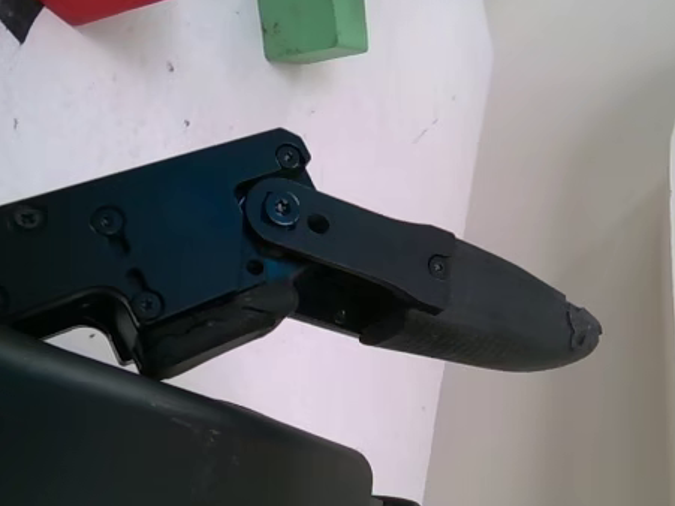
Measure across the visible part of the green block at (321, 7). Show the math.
Actual size ~ 6.4 cm
Opposite edges: (260, 16), (364, 1)
Apparent size = sqrt((364 - 260)**2 + (16 - 1)**2) = 105 px
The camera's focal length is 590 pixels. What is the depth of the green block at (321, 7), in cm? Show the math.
Distance = focal length * actual size / apparent size = 590 * 6.4 / 105 = 36.0 cm
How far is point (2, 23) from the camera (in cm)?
20.3
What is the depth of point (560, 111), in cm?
122.4
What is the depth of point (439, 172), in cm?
69.2
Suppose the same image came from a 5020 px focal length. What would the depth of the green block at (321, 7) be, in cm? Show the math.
Distance = focal length * actual size / apparent size = 5020 * 6.4 / 105 = 306.0 cm
